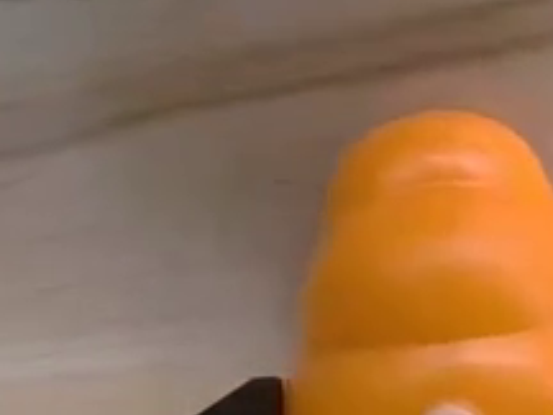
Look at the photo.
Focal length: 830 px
Estimate, in the real 3D scene, the distance from the surface at (277,203) to the surface at (42,8).
roughly 3.6 cm
Estimate, in the real 3D scene, the distance from the surface at (405,301) to the surface at (119,229).
roughly 4.5 cm
Estimate, in the real 3D scene, the distance from the surface at (308,139) to the surface at (272,39).
roughly 1.3 cm
What depth does the camera see the surface at (308,139) at?
The surface at (308,139) sits about 10.5 cm away.
Which one is deeper in the image, the surface at (198,318) or the surface at (405,301)?
The surface at (198,318) is more distant.
What depth does the camera see the surface at (272,39) at?
Approximately 10.2 cm.
